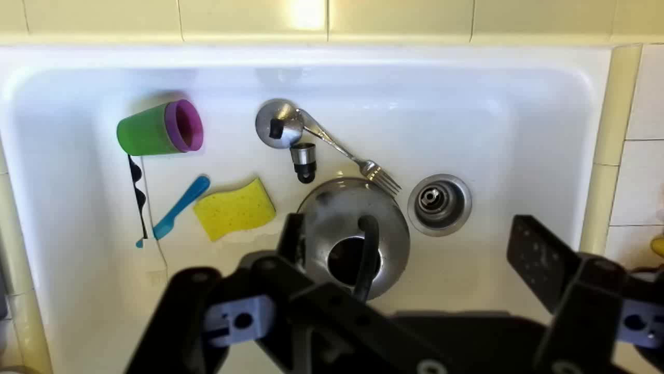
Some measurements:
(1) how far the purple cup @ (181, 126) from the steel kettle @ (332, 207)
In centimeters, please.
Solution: Roughly 25.0 cm in a straight line.
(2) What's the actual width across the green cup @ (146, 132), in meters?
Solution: That'd be about 0.067 m.
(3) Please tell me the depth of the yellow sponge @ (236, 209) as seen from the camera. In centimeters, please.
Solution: 61.1 cm, roughly.
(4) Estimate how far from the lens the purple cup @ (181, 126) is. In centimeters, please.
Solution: The purple cup @ (181, 126) sits about 55.4 cm away.
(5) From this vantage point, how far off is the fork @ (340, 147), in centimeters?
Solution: 60.7 cm from the camera.
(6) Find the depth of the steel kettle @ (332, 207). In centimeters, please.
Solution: Around 56.2 cm.
